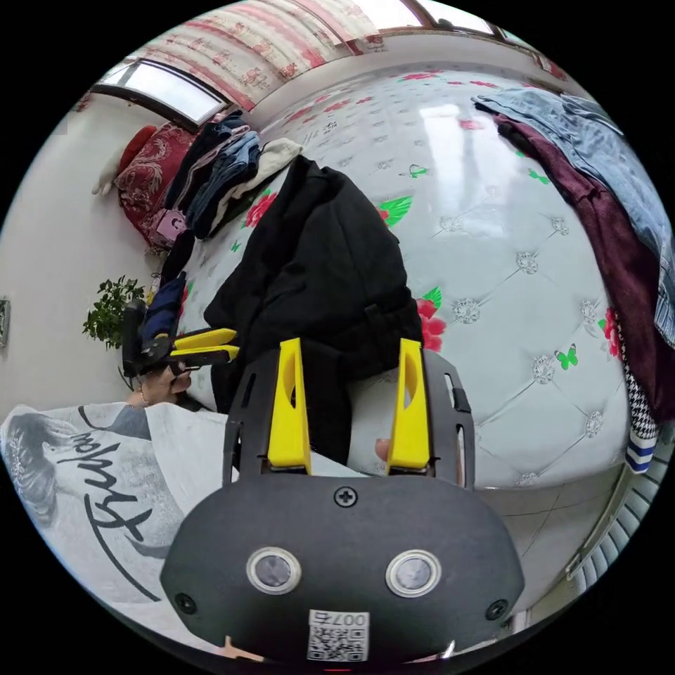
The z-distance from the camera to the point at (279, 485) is 4.6 centimeters.
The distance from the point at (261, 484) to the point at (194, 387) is 59.3 centimeters.
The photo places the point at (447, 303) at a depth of 22.1 centimeters.
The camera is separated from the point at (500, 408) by 17.1 centimeters.
